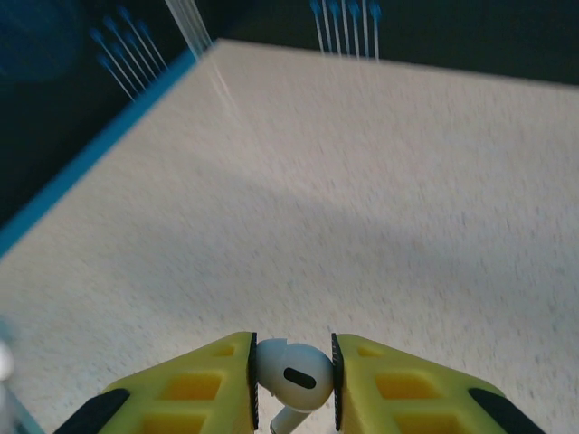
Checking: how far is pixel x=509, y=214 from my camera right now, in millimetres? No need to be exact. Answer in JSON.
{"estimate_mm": 404}

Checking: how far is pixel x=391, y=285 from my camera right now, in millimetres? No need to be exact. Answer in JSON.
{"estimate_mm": 393}

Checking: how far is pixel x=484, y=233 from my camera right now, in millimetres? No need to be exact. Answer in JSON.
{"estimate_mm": 399}

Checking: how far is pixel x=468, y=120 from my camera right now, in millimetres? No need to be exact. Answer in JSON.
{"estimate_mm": 494}

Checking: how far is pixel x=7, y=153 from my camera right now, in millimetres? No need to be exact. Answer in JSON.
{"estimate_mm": 597}

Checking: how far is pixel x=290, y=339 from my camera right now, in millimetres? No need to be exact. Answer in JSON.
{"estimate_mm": 387}

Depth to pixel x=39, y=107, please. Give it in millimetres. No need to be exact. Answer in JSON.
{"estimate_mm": 612}

